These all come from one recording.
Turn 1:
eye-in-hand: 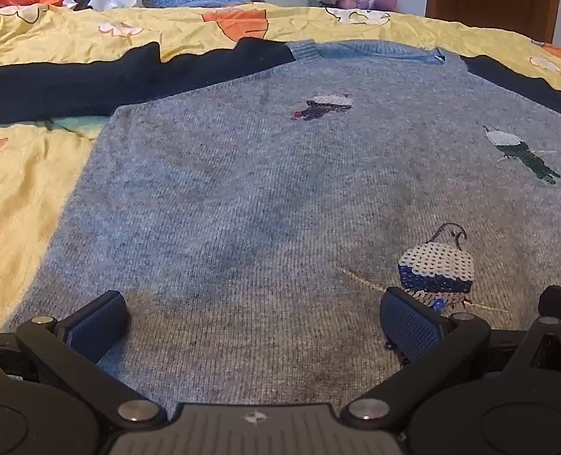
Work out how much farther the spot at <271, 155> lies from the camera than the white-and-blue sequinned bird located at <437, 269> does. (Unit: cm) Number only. 5.8
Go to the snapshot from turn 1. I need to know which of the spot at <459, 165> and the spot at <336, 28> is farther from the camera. spot at <336, 28>
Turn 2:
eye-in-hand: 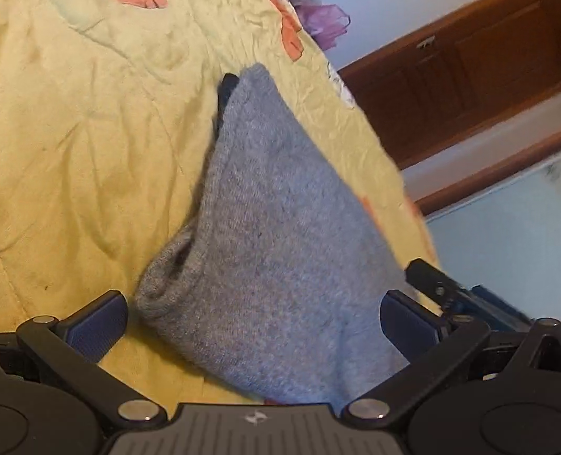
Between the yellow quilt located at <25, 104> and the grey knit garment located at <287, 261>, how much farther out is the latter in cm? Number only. 12.4
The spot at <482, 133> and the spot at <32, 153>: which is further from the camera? spot at <482, 133>
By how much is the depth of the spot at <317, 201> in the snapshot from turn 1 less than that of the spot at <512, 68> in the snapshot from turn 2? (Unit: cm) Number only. 199.8
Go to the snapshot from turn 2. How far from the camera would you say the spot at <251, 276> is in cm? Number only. 21.2
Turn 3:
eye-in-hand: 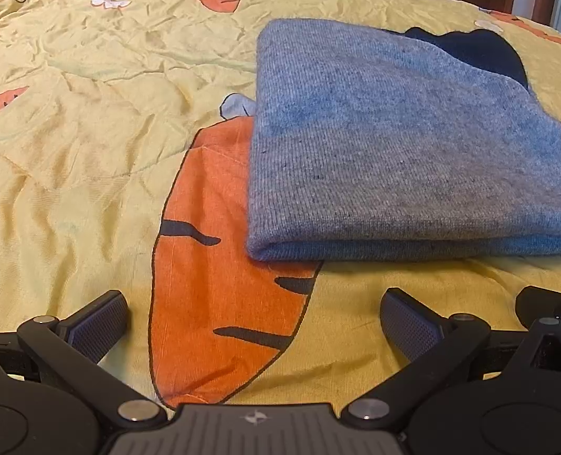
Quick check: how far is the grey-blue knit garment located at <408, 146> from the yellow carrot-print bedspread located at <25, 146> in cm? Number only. 23.5
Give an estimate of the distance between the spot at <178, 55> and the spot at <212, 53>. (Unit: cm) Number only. 3.2
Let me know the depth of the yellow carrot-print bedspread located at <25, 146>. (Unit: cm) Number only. 21.6
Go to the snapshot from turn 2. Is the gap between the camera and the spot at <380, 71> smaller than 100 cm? nope
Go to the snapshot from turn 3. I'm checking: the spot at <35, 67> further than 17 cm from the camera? yep
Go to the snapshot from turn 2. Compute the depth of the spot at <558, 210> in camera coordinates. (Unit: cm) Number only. 123.3
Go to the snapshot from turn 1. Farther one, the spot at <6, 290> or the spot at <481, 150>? spot at <481, 150>
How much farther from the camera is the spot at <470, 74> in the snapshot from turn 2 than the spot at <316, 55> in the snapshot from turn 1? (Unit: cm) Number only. 189.9
